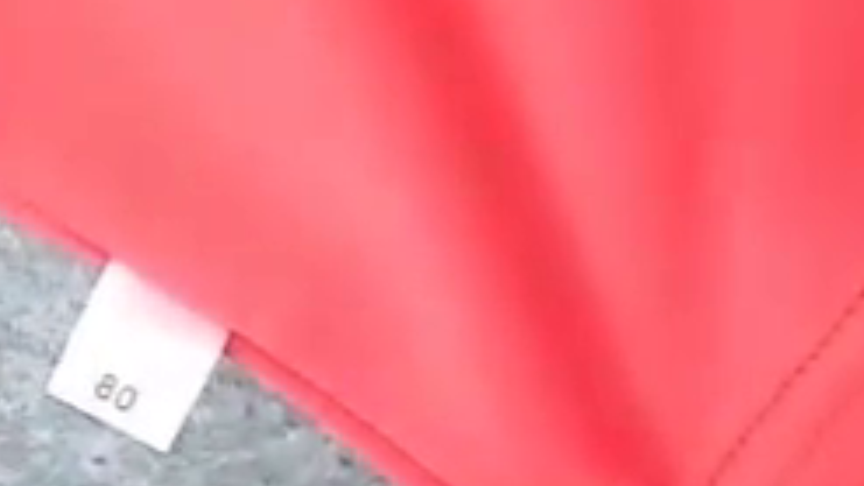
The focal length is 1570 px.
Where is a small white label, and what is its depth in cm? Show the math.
Pixel: (141, 354)
Endpoints: (78, 326), (201, 391)
Apparent size = √((201 − 78)² + (391 − 326)²) = 139 px
True size ≈ 1.7 cm
Distance from the camera = focal length × true size ÷ apparent size = 1570 × 1.7 ÷ 139 = 19.2 cm
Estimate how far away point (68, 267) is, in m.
0.19
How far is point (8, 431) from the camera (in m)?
0.20
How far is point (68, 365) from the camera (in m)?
0.20
